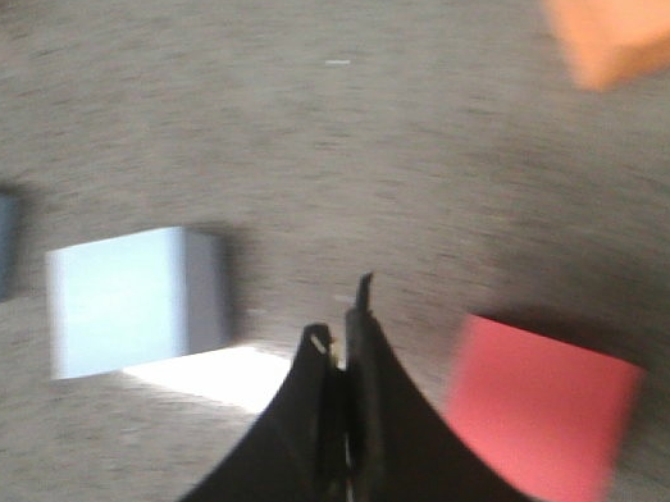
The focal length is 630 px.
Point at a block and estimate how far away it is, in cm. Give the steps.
Position in the image: (140, 297)
Endpoints: (123, 235), (149, 361)
Size in the image = √((149 − 123)² + (361 − 235)²) = 129 px
Actual size ≈ 5.8 cm
Depth = focal length × actual size / size in the image = 630 × 5.8 / 129 = 28.3 cm
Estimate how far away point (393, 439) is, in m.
0.08
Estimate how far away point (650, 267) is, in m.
0.31
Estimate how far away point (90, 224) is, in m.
0.36
